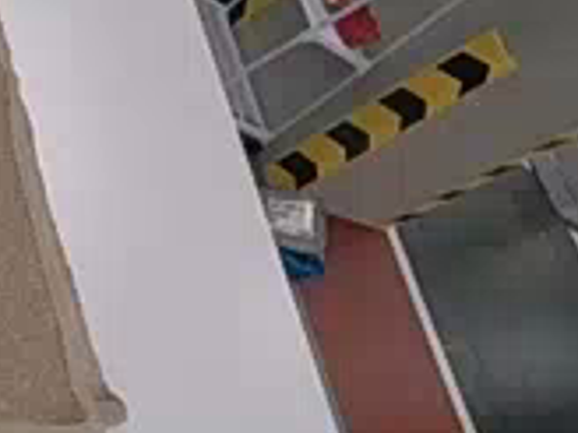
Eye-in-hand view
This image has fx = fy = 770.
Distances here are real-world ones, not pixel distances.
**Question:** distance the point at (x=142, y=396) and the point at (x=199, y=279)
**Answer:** Estimated: 10.5 centimeters.

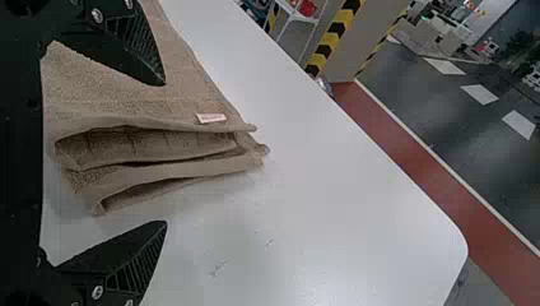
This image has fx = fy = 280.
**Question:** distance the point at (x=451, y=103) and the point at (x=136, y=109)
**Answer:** Estimated: 495.6 centimeters.

